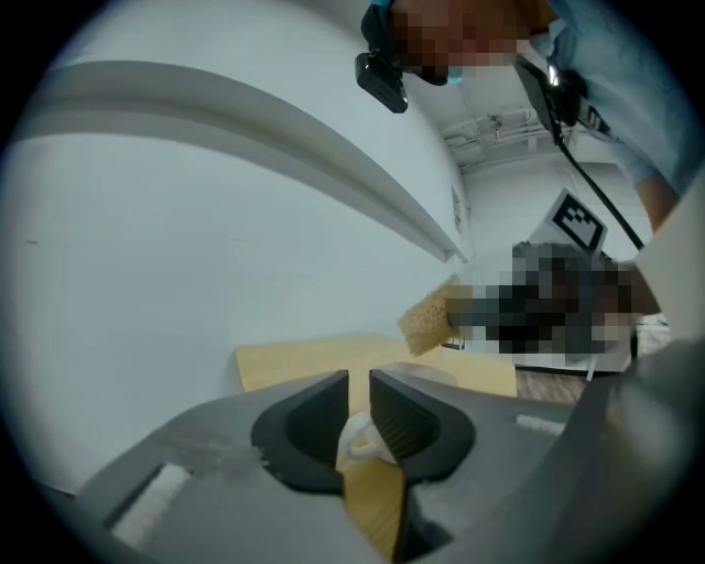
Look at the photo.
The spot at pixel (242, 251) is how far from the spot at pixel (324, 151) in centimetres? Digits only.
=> 49.5
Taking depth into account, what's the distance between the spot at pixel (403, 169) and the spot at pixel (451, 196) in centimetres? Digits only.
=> 107.1
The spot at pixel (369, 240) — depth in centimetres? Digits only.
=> 82.9
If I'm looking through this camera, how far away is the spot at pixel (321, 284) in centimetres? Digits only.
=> 63.6
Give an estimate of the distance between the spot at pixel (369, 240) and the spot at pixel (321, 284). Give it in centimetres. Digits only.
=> 36.1
